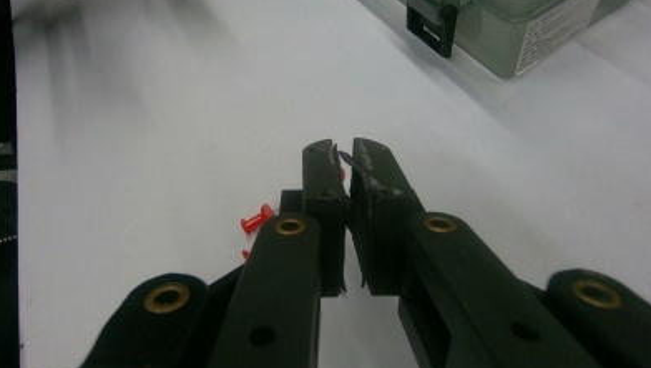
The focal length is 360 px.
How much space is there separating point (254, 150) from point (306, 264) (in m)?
0.11

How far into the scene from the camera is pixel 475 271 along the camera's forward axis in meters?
0.06

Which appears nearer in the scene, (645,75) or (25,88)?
(645,75)

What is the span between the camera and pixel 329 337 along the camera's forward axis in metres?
0.12

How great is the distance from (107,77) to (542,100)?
25.0 cm

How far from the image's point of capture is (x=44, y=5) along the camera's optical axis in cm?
31.2

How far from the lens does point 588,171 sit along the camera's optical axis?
0.406ft

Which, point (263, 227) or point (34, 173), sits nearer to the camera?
point (263, 227)

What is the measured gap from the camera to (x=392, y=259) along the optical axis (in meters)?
0.08

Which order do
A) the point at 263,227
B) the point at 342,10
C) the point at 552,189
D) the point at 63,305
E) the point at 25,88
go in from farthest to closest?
the point at 25,88 → the point at 342,10 → the point at 63,305 → the point at 552,189 → the point at 263,227

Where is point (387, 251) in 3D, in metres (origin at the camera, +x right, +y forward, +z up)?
(0.014, 0.082, -0.015)

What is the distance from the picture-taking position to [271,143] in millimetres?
167

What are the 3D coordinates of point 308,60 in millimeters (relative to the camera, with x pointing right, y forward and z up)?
(-9, 185, 64)

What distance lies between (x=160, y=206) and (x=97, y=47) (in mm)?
164

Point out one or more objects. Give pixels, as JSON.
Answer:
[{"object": "small red push pin", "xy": [256, 221]}]

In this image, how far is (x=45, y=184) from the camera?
0.20 meters

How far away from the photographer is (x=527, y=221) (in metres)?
0.12

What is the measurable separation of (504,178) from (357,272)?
2.46 inches
